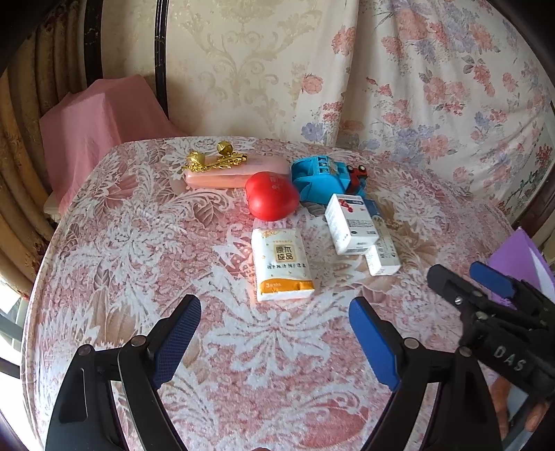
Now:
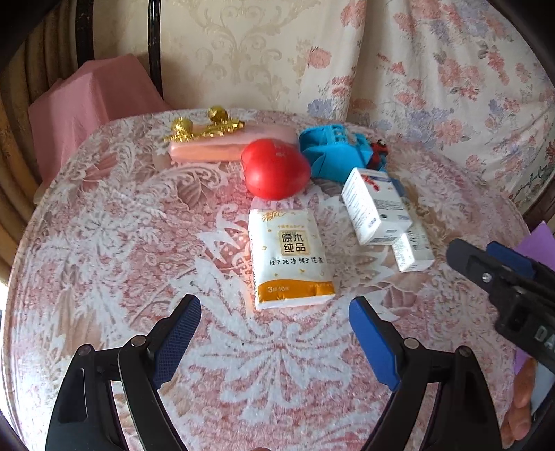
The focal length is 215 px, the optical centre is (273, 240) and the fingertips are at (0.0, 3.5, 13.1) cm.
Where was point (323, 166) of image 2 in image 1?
[310, 192]
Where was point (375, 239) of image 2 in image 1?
[349, 250]
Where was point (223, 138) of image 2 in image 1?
[230, 170]
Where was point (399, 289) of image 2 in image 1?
[370, 288]
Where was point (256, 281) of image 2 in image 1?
[257, 281]
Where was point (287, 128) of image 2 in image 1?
[281, 158]
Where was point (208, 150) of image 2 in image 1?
[218, 179]
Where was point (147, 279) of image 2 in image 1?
[174, 280]
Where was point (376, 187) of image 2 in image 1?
[350, 209]
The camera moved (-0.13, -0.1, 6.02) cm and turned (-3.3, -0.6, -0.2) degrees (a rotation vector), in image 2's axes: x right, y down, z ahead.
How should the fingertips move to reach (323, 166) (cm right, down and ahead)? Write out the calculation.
In image 1: (310, 192)
Lens distortion: too large to triangulate
Depth ≈ 21.6 cm
Right of the camera ≈ 5.4 cm
Down from the camera ≈ -8.0 cm
Offset = (right, down, depth) - fingertips = (5.4, -8.0, 21.6) - (0.0, 3.5, 13.1) = (5.4, -11.5, 8.5) cm
Between the fingers? no
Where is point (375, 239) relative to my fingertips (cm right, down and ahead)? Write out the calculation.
In image 1: (349, 250)
Lens distortion: too large to triangulate
Depth ≈ 17.8 cm
Right of the camera ≈ 9.1 cm
Down from the camera ≈ -0.1 cm
Offset = (right, down, depth) - fingertips = (9.1, -0.1, 17.8) - (0.0, 3.5, 13.1) = (9.1, -3.6, 4.7) cm
Between the fingers? no
